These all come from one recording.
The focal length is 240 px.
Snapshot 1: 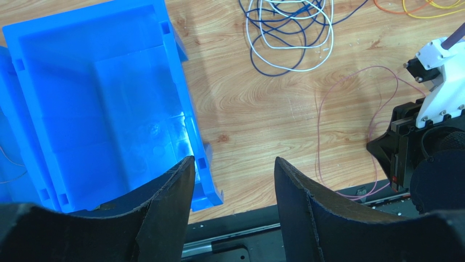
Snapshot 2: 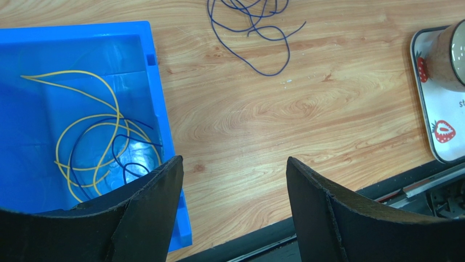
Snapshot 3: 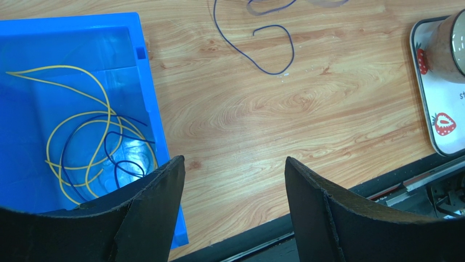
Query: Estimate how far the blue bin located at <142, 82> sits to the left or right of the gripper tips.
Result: I'd say 82 millimetres to the left.
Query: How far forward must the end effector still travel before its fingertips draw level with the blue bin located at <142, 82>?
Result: The blue bin located at <142, 82> is 86 millimetres ahead.
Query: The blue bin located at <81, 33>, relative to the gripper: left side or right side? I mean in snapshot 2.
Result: My answer: left.
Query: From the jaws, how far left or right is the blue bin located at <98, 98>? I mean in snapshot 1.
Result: That's 192 millimetres to the left.
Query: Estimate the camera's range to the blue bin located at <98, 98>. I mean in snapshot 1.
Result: It's 326 millimetres away.
